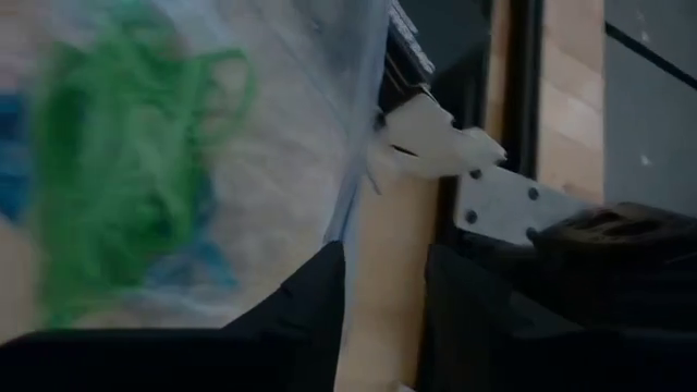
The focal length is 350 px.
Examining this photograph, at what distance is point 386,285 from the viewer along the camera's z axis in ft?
0.731

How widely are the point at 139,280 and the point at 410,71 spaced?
0.163 meters

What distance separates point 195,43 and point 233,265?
116 mm

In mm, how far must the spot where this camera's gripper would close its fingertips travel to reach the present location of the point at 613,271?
78

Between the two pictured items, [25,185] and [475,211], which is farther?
[475,211]

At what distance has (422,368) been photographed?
222 millimetres

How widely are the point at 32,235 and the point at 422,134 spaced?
0.629 feet

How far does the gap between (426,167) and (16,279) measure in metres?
0.217

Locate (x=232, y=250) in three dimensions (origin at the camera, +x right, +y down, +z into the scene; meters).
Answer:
(-0.061, 0.027, 0.184)

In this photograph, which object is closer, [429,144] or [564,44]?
[429,144]

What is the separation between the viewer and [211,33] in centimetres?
18.5

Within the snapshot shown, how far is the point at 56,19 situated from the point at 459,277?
19.7 cm

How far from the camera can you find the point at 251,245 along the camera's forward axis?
0.619 feet

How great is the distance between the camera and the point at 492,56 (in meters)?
0.288

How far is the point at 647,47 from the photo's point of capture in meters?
1.871

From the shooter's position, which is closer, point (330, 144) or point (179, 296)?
point (179, 296)

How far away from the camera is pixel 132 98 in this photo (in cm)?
16.3

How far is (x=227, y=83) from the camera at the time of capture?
0.617 ft

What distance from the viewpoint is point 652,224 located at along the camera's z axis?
0.404 feet

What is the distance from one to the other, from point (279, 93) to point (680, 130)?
8.273 ft

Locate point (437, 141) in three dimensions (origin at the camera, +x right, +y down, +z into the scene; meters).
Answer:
(0.049, -0.032, 0.200)

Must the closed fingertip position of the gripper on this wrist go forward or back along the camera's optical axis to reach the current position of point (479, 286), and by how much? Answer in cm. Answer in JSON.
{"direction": "back", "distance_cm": 3.7}

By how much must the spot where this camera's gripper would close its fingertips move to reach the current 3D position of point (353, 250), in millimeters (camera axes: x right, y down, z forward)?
(-9, 14, 109)

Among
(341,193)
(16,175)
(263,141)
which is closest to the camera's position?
(16,175)

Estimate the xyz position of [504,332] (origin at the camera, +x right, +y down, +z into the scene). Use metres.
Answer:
(0.025, 0.022, 0.056)

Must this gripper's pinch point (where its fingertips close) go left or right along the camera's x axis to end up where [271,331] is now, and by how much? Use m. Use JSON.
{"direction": "left", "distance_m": 0.023}

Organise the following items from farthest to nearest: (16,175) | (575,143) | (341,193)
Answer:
(575,143), (341,193), (16,175)
